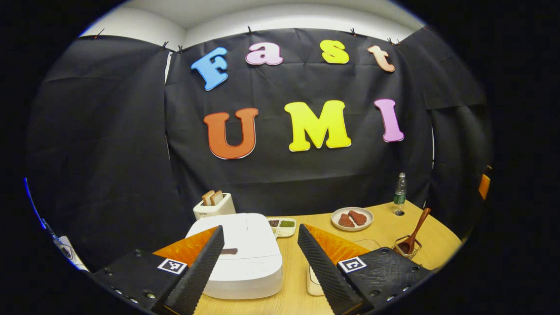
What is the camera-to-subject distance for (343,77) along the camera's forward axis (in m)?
0.717

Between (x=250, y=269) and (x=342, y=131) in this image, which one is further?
(x=342, y=131)

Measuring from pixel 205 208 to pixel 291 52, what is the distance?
1008 millimetres

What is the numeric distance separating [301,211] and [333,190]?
20.8 cm

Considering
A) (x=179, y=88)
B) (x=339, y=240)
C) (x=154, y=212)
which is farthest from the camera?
(x=179, y=88)

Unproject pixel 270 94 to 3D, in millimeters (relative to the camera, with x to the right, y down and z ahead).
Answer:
(-45, -374, 761)

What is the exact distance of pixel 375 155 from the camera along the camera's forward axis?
734 millimetres

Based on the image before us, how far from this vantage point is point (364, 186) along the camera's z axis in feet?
2.482

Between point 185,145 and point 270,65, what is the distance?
0.702 metres

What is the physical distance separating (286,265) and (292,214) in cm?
43.1

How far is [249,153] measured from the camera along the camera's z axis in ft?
2.525

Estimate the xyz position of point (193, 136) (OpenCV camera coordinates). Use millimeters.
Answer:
(-471, -135, 764)

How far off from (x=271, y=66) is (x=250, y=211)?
0.912 m

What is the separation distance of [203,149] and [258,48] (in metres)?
0.770

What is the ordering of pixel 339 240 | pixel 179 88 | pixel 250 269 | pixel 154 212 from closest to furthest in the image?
pixel 339 240
pixel 250 269
pixel 154 212
pixel 179 88

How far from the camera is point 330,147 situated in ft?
2.488

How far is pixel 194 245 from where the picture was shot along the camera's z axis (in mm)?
88

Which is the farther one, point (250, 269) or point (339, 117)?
point (339, 117)

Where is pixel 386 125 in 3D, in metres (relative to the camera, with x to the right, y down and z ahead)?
(0.595, -0.196, 0.710)

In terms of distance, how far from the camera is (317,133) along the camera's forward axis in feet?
2.482

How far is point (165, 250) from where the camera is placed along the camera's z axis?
2.69 inches

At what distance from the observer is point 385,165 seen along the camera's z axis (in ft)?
2.403
